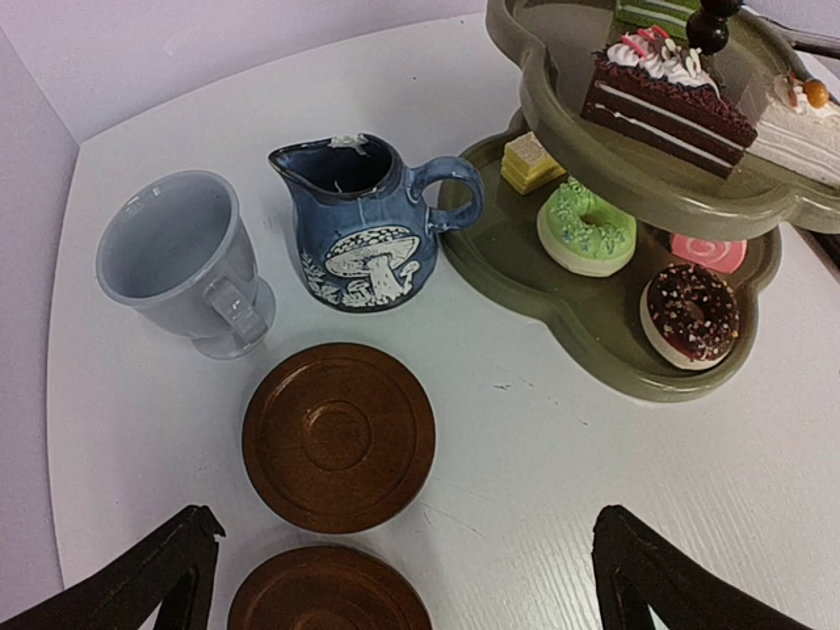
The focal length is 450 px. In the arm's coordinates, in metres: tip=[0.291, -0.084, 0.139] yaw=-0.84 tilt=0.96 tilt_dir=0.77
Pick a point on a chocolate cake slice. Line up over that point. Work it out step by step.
Chocolate cake slice: at (654, 95)
Spot straight below the gripper: (420, 538)
Error right in the picture ~ 0.096 m
Error up in the picture ~ 0.143 m
Picture right, in the arm's axes = (cos(yaw), sin(yaw)) = (cos(-0.84), sin(-0.84)) = (0.667, -0.745)
Picture up, in the arm's axes = (-sin(yaw), cos(yaw)) = (0.745, 0.667)
Move = error right * picture right + error up * picture up = 0.096 * (0.667, -0.745) + 0.143 * (0.745, 0.667) = (0.171, 0.024) m
New position = tip + move = (0.291, -0.084) + (0.171, 0.024) = (0.462, -0.060) m
Length of the move = sqrt(0.171**2 + 0.024**2) = 0.173 m
Lined up already (within 0.02 m)? 0.173 >= 0.02, so no
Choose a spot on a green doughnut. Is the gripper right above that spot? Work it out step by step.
Green doughnut: at (587, 235)
Spot straight below the gripper: (420, 538)
Error right in the picture ~ 0.104 m
Error up in the picture ~ 0.165 m
Picture right, in the arm's axes = (cos(yaw), sin(yaw)) = (cos(-0.84), sin(-0.84)) = (0.667, -0.745)
Picture up, in the arm's axes = (-sin(yaw), cos(yaw)) = (0.745, 0.667)
Move = error right * picture right + error up * picture up = 0.104 * (0.667, -0.745) + 0.165 * (0.745, 0.667) = (0.192, 0.033) m
New position = tip + move = (0.291, -0.084) + (0.192, 0.033) = (0.483, -0.051) m
Length of the move = sqrt(0.192**2 + 0.033**2) = 0.195 m
Lined up (within 0.02 m)? 0.195 >= 0.02, so no
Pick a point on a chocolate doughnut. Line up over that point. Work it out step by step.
Chocolate doughnut: at (687, 309)
Spot straight below the gripper: (420, 538)
Error right in the picture ~ 0.162 m
Error up in the picture ~ 0.115 m
Picture right, in the arm's axes = (cos(yaw), sin(yaw)) = (cos(-0.84), sin(-0.84)) = (0.667, -0.745)
Picture up, in the arm's axes = (-sin(yaw), cos(yaw)) = (0.745, 0.667)
Move = error right * picture right + error up * picture up = 0.162 * (0.667, -0.745) + 0.115 * (0.745, 0.667) = (0.194, -0.044) m
New position = tip + move = (0.291, -0.084) + (0.194, -0.044) = (0.485, -0.128) m
Length of the move = sqrt(0.194**2 + (-0.044)**2) = 0.199 m
Lined up already (within 0.02 m)? 0.199 >= 0.02, so no
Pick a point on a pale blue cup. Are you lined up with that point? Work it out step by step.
Pale blue cup: at (176, 261)
Spot straight below the gripper: (420, 538)
Error right in the picture ~ -0.143 m
Error up in the picture ~ 0.143 m
Picture right, in the arm's axes = (cos(yaw), sin(yaw)) = (cos(-0.84), sin(-0.84)) = (0.667, -0.745)
Picture up, in the arm's axes = (-sin(yaw), cos(yaw)) = (0.745, 0.667)
Move = error right * picture right + error up * picture up = -0.143 * (0.667, -0.745) + 0.143 * (0.745, 0.667) = (0.011, 0.202) m
New position = tip + move = (0.291, -0.084) + (0.011, 0.202) = (0.302, 0.118) m
Length of the move = sqrt(0.011**2 + 0.202**2) = 0.202 m
Lined up (within 0.02 m)? 0.202 >= 0.02, so no
